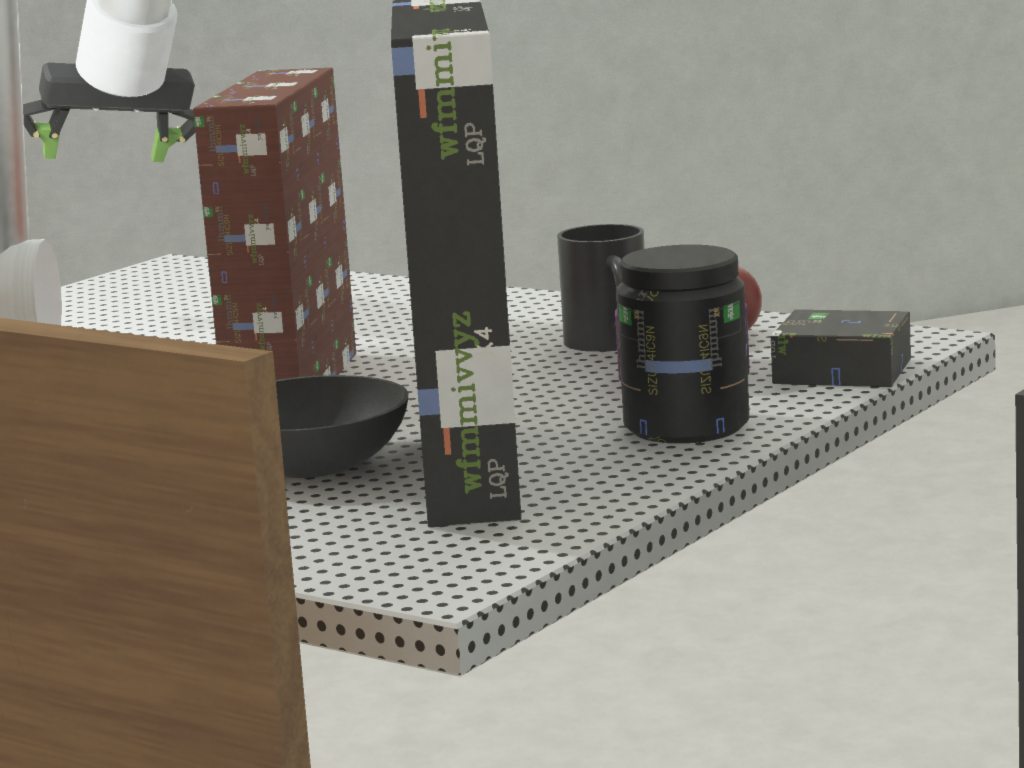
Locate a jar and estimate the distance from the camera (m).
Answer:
[682, 343], 1.571 m

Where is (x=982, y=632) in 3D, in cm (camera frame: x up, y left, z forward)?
(-37.5, -71.1, 373.3)

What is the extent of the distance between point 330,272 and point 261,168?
15.0 cm

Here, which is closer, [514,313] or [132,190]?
[514,313]

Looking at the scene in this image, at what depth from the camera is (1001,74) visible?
5.528 m

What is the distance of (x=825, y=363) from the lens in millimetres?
1703

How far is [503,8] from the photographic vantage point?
16.763ft

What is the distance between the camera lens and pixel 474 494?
4.779 ft

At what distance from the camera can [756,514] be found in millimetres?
4343

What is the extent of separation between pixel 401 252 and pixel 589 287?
3.349 metres

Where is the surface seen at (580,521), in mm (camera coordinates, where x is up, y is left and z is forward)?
(-81, -40, 1455)

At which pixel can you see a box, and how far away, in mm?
(455,260), 1420 mm

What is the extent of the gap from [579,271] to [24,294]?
42.2 cm

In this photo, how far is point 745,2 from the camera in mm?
5285

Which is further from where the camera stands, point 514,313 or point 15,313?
point 514,313

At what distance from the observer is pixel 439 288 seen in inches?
56.05

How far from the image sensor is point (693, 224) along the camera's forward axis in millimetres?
5363

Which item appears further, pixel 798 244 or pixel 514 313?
pixel 798 244

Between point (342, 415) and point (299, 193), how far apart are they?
17.2 cm
